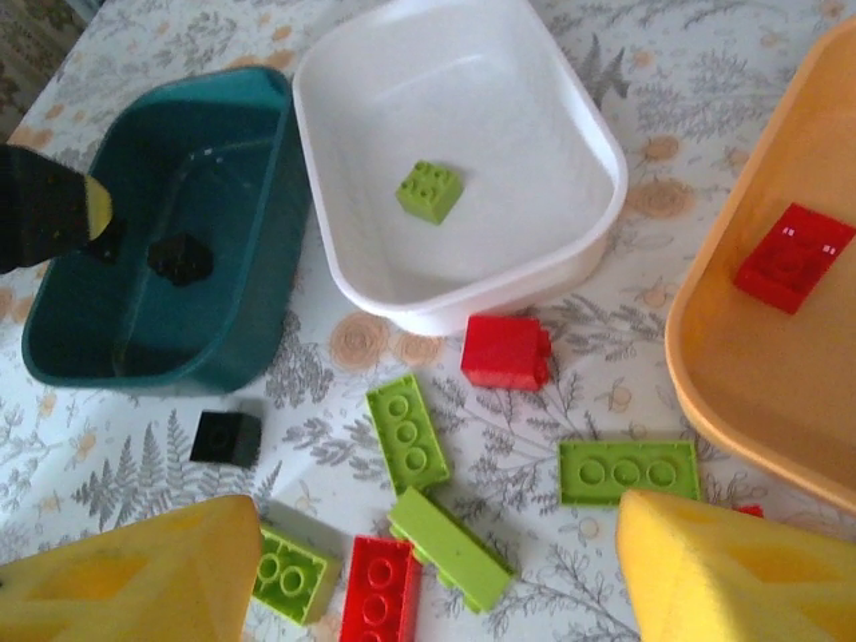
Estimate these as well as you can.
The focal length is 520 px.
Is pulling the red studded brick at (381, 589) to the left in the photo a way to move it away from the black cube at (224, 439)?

No.

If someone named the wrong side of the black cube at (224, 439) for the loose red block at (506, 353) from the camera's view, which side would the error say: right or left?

Left.

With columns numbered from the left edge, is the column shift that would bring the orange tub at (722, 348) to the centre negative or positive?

Negative.

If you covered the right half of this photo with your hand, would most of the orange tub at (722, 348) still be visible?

No.

